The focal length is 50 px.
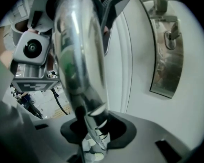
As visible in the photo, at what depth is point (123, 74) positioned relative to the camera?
0.538 feet

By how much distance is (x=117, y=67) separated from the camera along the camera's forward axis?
0.546 feet

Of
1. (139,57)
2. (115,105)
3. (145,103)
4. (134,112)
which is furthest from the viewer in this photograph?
(115,105)

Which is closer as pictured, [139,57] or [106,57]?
[139,57]

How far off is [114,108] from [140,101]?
14.7cm

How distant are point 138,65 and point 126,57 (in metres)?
0.039

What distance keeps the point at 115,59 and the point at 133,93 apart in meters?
0.128

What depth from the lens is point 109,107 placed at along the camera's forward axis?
0.885 ft

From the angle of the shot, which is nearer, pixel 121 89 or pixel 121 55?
pixel 121 55

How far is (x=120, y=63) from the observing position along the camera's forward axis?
155mm

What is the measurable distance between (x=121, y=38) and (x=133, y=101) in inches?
8.41

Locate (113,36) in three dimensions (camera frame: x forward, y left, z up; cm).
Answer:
(13.0, -3.7, 13.5)

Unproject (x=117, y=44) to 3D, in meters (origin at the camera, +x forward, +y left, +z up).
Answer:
(0.136, -0.047, 0.110)

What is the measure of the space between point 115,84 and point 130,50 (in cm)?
12.3

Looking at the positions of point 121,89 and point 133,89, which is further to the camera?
point 121,89

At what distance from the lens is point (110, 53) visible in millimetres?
158

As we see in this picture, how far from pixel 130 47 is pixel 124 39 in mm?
29

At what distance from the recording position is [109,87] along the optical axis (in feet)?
0.709

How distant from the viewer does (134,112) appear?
0.588 ft

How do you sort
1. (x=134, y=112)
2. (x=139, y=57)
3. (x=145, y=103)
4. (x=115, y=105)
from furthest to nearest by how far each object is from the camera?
(x=115, y=105)
(x=134, y=112)
(x=145, y=103)
(x=139, y=57)

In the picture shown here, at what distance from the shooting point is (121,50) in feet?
0.455

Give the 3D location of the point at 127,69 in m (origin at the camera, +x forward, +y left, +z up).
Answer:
(0.150, -0.079, 0.037)

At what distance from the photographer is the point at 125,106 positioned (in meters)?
0.205
